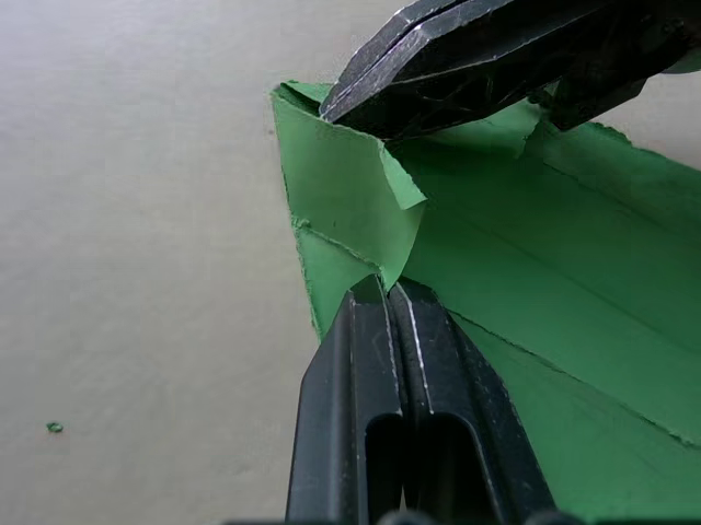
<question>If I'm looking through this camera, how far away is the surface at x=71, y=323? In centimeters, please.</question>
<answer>9.7 cm.</answer>
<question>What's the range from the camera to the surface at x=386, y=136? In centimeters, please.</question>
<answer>11.1 cm.</answer>
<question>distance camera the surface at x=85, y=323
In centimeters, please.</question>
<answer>9.7 cm.</answer>
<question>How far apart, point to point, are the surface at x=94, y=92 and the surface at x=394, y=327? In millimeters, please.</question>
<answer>132 mm.</answer>
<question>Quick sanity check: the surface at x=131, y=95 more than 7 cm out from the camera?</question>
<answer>Yep.</answer>
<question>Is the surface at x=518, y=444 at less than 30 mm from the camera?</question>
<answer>Nope.</answer>
